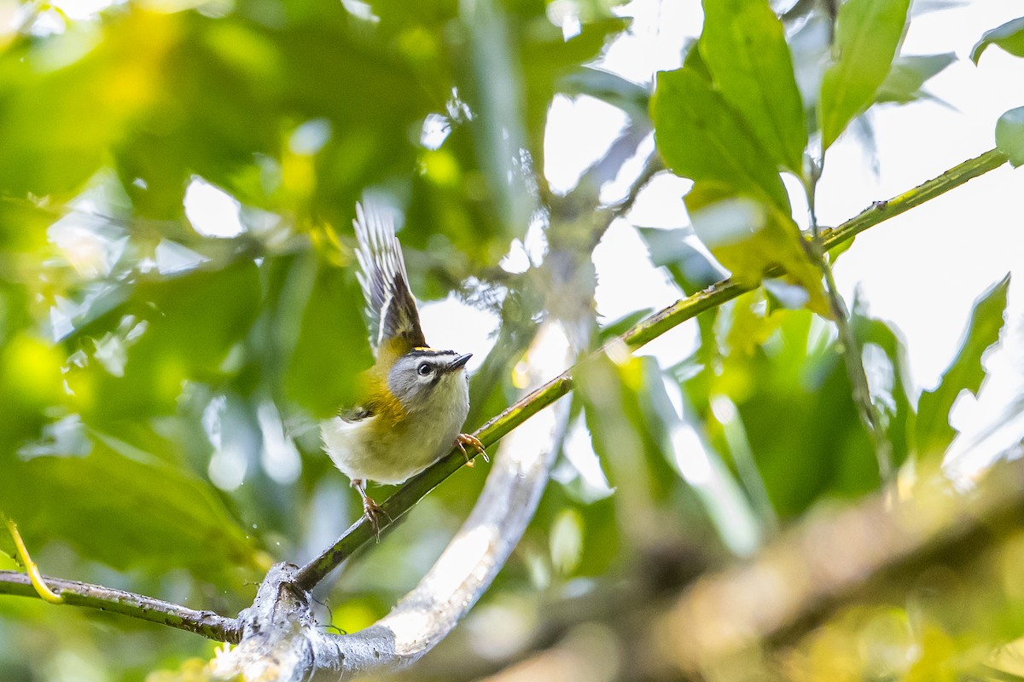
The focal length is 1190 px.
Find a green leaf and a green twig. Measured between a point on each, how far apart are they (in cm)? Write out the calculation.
Green leaf: pixel (962, 371), depth ≈ 34.6 cm
Green twig: pixel (631, 338), depth ≈ 33.9 cm
Gap in the image plane ≈ 9.7 cm
Depth gap = 34.6 - 33.9 = 0.7 cm
Distance = sqrt(gap in the image plane^2 + depth gap^2) = sqrt(9.7^2 + 0.7^2) = 9.7 cm
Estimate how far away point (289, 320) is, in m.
0.43
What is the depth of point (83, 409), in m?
0.43
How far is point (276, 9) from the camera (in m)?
0.44
